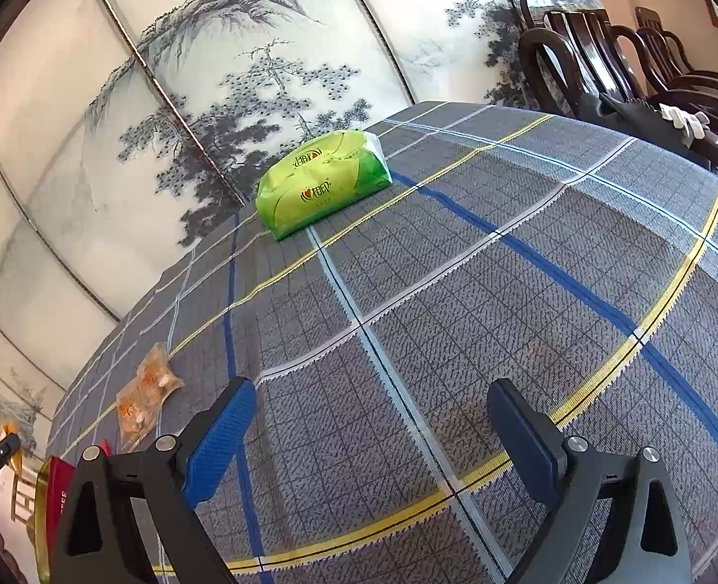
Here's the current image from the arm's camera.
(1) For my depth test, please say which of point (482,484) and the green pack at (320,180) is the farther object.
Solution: The green pack at (320,180) is the more distant one.
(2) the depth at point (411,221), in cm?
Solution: 22.4cm or so.
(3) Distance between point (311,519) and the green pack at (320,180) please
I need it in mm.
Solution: Looks like 267mm.
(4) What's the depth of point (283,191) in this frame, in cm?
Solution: I'd say 27.9cm.
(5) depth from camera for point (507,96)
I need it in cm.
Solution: That's 70.9cm.
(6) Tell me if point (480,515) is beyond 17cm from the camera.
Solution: no
